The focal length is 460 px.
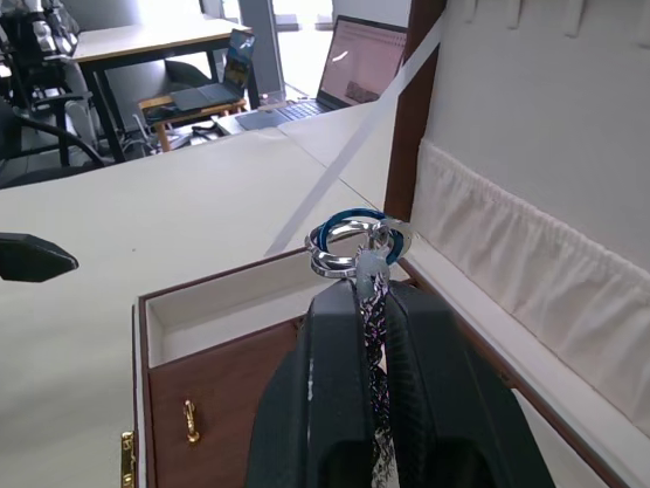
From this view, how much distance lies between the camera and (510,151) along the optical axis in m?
0.218

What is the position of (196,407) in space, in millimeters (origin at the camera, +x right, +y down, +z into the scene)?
(-57, 72, 200)

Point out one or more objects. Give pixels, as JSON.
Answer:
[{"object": "chain", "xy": [371, 329]}]

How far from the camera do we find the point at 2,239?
25.0 cm

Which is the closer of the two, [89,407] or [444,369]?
[444,369]

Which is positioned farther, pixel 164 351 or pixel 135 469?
pixel 164 351

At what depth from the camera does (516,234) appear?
0.724 ft

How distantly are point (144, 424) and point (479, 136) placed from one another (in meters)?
0.212

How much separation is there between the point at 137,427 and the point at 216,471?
4.8 cm

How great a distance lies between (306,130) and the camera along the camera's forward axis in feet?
2.228

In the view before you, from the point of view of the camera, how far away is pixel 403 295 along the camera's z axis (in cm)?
8.8

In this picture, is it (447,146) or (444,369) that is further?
(447,146)

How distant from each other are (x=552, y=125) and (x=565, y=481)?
0.478 feet

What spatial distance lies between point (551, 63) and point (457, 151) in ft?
0.236

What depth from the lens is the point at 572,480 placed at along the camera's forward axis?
0.171 metres

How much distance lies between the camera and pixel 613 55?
165mm

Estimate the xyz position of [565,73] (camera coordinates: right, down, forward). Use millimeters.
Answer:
(98, -70, 185)

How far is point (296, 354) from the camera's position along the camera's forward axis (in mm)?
74
